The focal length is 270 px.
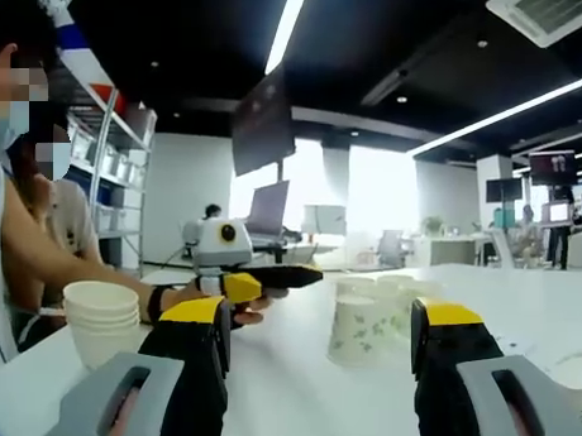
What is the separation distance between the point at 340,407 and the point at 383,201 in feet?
16.419

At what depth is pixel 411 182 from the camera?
5.030 metres

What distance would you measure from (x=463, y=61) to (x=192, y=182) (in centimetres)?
445.3

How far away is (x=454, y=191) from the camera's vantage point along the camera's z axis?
5.161 m

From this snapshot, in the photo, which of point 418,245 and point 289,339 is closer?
point 289,339

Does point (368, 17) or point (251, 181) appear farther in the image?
point (251, 181)

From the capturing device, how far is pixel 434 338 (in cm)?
7.2

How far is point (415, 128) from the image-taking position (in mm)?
4132

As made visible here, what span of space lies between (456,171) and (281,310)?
611.7 centimetres

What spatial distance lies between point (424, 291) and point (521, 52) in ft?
11.166

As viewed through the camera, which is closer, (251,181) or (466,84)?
(466,84)

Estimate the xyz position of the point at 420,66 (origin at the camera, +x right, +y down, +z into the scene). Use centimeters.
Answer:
(159.5, -185.3, 265.6)

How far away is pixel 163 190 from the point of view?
167.21 inches

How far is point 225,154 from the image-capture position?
451.9cm

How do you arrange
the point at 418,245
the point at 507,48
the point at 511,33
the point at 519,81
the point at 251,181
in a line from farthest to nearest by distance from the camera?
the point at 251,181 > the point at 418,245 > the point at 519,81 > the point at 507,48 > the point at 511,33

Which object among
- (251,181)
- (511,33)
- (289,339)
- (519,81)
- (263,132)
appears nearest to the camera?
(289,339)

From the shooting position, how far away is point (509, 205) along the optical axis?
308.1cm

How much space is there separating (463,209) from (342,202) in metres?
2.934

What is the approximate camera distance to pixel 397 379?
0.243 m

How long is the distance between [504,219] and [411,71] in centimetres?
252.9

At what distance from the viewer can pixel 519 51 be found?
1.751 m

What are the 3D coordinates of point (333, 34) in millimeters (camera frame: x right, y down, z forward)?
(420, -1945, 2357)

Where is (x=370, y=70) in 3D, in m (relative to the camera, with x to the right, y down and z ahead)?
(1.003, -1.895, 2.975)
